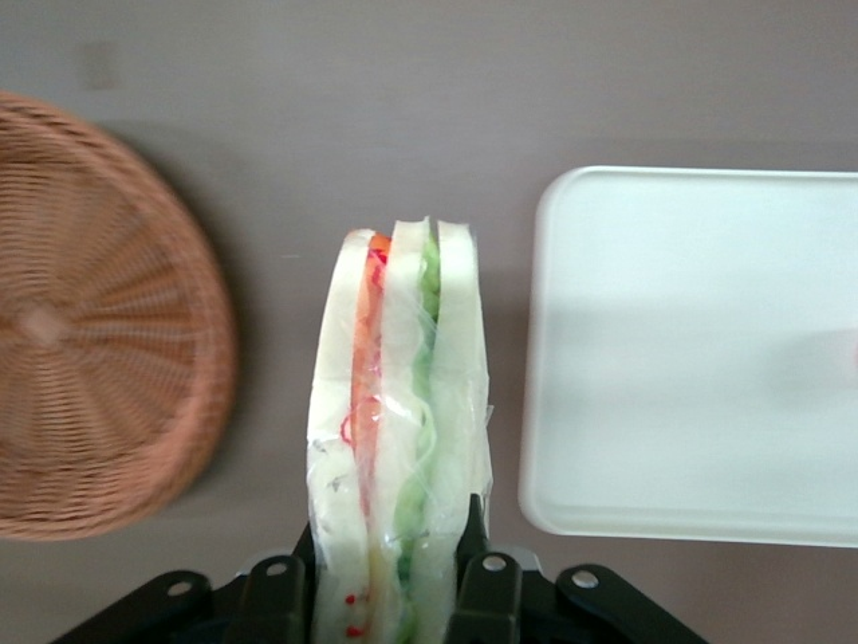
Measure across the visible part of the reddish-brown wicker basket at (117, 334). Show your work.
Actual size ≈ 24.8 cm
Opposite edges: (117, 142), (117, 526)
Size in pixels = 526 - 142 = 384 px
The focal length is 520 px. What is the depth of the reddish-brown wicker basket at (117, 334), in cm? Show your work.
Depth = focal length * actual size / size in pixels = 520 * 24.8 / 384 = 33.6 cm
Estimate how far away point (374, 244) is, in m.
0.18
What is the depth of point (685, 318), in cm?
35.5
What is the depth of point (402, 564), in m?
0.13
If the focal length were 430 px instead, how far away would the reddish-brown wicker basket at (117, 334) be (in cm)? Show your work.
Depth = focal length * actual size / size in pixels = 430 * 24.8 / 384 = 27.8 cm
